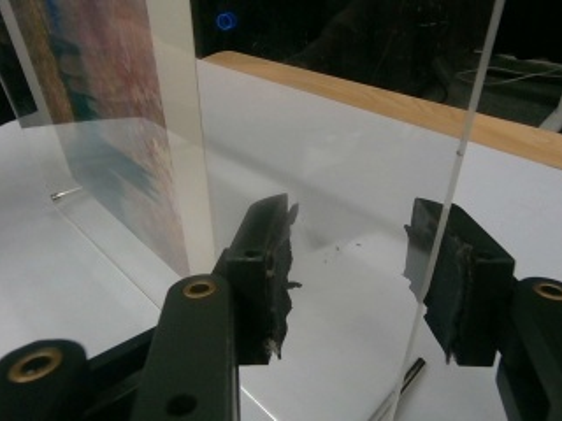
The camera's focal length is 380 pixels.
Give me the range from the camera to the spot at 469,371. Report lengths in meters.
0.190 m

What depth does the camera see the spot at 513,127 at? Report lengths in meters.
0.383 m

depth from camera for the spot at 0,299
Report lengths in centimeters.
28.1 cm

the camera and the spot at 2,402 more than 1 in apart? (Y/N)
Y

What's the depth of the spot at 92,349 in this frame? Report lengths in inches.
9.4 in

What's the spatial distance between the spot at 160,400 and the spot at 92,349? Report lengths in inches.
8.7 in

